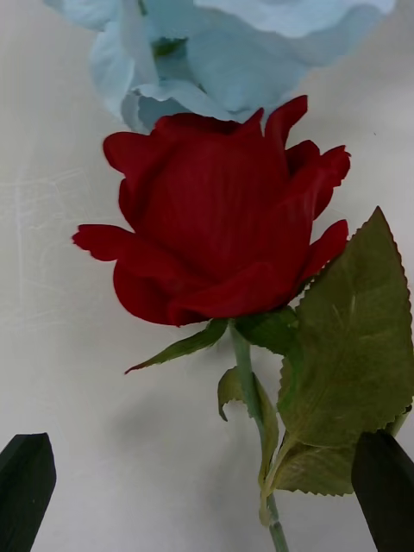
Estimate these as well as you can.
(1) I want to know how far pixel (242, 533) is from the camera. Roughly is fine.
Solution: 15 centimeters
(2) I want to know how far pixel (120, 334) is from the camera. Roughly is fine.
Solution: 15 centimeters
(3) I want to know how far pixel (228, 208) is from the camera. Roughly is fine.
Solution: 9 centimeters
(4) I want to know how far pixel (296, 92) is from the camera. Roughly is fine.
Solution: 15 centimeters
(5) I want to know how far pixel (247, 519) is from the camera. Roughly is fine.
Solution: 15 centimeters
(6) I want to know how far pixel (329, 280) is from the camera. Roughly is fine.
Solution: 10 centimeters
